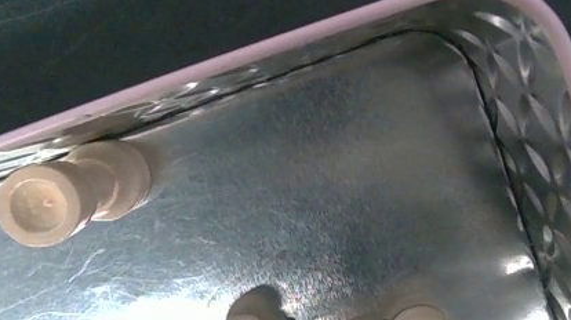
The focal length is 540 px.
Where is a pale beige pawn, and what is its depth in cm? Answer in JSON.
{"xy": [47, 200], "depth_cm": 8.6}
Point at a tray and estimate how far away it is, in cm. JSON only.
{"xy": [406, 144], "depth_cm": 11.6}
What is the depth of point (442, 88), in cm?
11.5
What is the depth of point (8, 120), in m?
0.118
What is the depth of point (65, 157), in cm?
10.1
